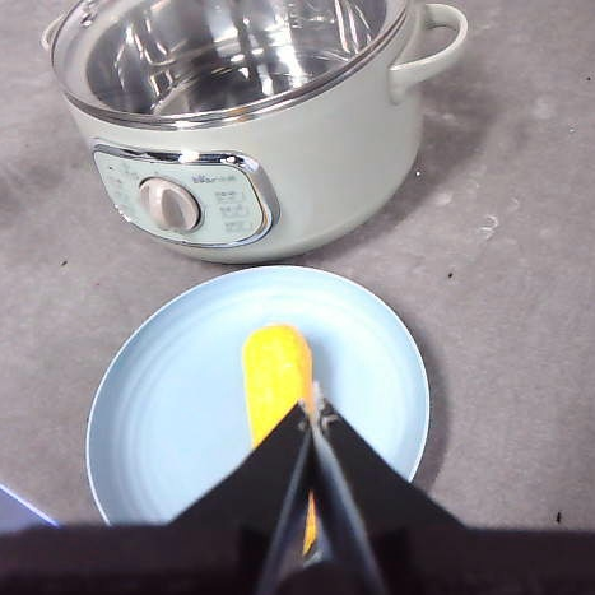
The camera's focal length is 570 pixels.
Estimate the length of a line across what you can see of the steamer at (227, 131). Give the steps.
True size ≈ 22.3 cm
Endpoints: (79, 131), (419, 131)
Apparent size = 419 − 79 = 340 px
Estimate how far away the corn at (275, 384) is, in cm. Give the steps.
True size ≈ 4.0 cm
Endpoints: (244, 387), (313, 381)
Apparent size = √((313 − 244)² + (387 − 381)²) = 69 px
Depth = focal length × true size / apparent size = 570 × 4.0 / 69 = 33.0 cm
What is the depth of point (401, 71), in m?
0.339
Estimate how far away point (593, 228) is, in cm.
39.4
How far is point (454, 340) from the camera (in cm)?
36.4
